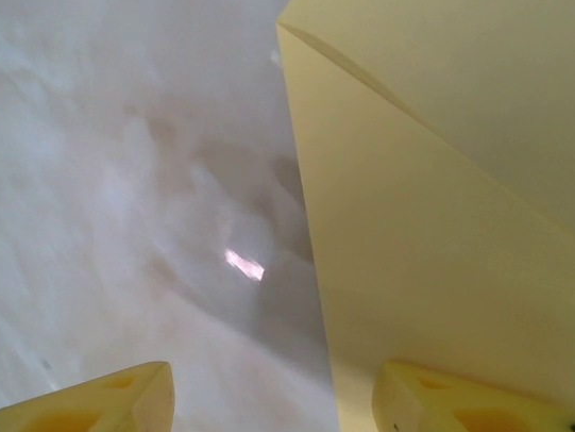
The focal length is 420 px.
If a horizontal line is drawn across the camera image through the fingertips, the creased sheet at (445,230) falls above it.
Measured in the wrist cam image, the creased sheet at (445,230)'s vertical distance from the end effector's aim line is 3.7 cm up.
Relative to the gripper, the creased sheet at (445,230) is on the right.
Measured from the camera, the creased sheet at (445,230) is 7.8 cm away.
